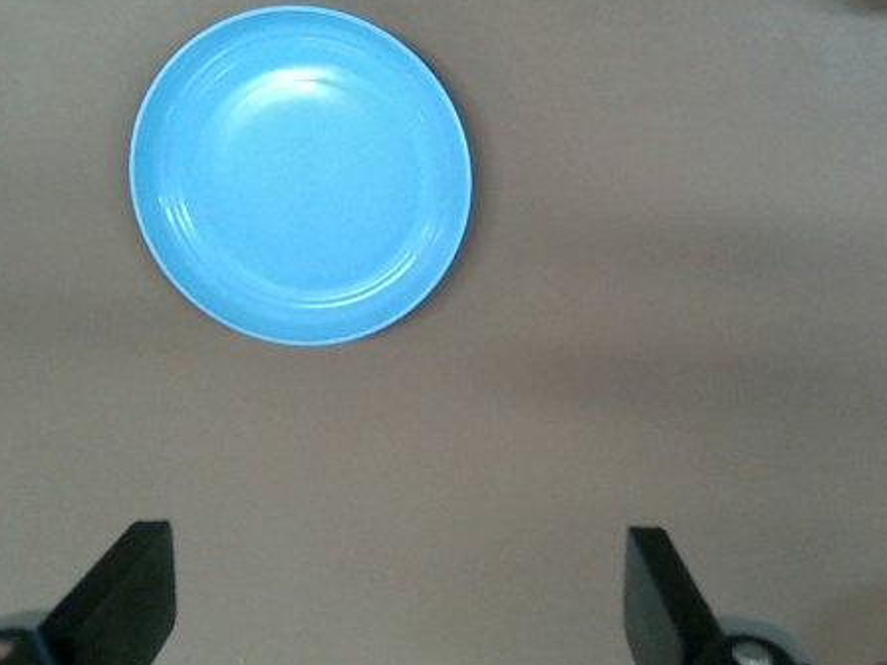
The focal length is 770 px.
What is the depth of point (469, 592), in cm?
54.2
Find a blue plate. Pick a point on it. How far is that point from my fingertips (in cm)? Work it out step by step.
Where the fingertips would meet: at (406, 544), depth ≈ 16.4 cm
Blue plate: at (300, 153), depth ≈ 46.3 cm
Ahead = object depth - fingertip depth = 46.3 - 16.4 = 29.9 cm
Right of the fingertips ≈ -8.4 cm
Down from the fingertips ≈ -12.7 cm
Total distance = √(ahead² + right² + down²) = √(29.9² + (-8.4)² + (-12.7)²) = 33.6 cm
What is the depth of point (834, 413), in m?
0.51
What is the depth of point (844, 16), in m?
0.45
